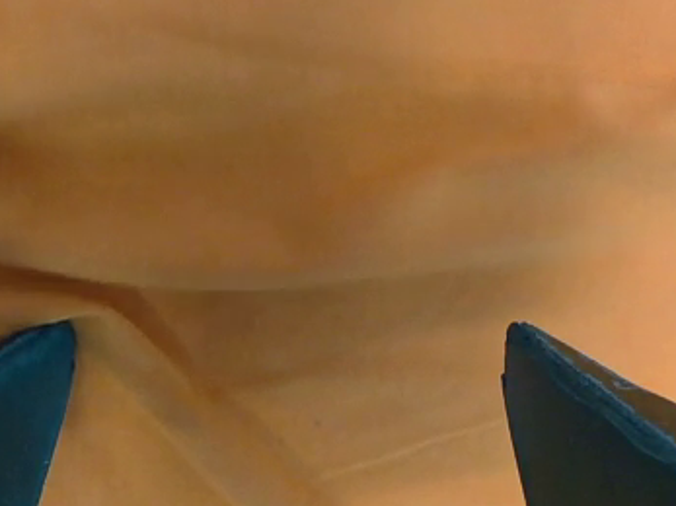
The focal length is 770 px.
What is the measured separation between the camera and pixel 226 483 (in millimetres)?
172

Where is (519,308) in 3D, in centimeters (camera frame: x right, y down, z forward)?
(4.2, 1.3, 18.0)

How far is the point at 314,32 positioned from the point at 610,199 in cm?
8.0

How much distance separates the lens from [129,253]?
14.4 centimetres

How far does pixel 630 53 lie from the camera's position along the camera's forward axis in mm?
162

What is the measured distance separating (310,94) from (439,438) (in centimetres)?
9.3

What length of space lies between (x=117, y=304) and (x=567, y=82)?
0.103 m

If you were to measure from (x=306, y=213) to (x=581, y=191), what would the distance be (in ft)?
0.211

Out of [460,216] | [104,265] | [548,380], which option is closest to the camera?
[548,380]

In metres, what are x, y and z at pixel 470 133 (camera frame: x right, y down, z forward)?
(0.027, -0.025, 0.158)

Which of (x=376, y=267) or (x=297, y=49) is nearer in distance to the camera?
(x=297, y=49)

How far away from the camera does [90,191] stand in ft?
0.450

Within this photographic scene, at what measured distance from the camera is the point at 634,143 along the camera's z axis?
171 millimetres

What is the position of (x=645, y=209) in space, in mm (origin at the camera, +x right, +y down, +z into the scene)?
(72, -10, 179)

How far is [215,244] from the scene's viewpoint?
14.8 centimetres

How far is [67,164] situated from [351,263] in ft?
0.199

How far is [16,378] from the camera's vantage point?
122 mm

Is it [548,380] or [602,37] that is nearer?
[548,380]

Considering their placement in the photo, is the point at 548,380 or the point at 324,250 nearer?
the point at 548,380

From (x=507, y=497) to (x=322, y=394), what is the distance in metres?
0.065

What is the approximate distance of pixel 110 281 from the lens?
0.482 ft

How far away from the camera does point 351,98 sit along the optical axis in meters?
0.148

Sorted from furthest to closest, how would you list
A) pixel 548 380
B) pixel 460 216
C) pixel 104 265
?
1. pixel 460 216
2. pixel 104 265
3. pixel 548 380
